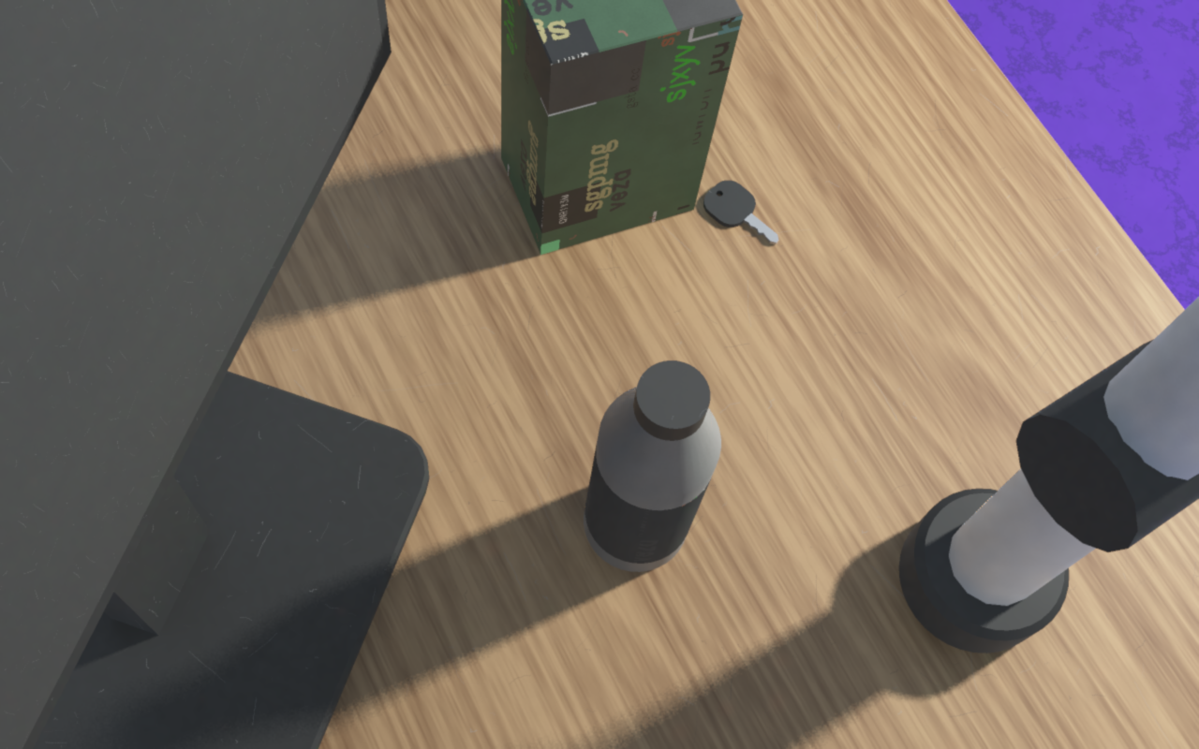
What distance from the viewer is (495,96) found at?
77.1 centimetres

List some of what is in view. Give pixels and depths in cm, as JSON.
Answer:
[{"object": "bottle", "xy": [651, 467], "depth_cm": 54.2}, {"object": "key", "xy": [735, 208], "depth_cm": 74.6}]

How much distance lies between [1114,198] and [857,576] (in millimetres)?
1044

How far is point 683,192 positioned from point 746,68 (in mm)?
118

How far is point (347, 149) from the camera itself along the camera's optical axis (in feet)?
2.456

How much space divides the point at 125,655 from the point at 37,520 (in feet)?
0.653

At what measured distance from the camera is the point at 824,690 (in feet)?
2.089

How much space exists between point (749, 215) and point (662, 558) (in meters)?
0.216

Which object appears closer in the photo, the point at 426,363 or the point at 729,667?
the point at 729,667

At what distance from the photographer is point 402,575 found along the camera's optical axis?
0.646 meters

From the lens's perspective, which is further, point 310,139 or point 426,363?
point 426,363

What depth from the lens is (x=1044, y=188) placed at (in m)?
0.771

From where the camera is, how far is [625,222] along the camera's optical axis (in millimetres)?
730

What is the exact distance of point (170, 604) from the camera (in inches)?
24.30

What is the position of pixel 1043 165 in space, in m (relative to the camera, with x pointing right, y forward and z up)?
(0.266, 0.778, 0.125)

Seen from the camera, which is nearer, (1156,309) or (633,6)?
(633,6)

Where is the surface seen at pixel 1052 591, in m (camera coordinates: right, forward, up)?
(0.220, 0.629, -0.105)

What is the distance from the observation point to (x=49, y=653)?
47.8 cm
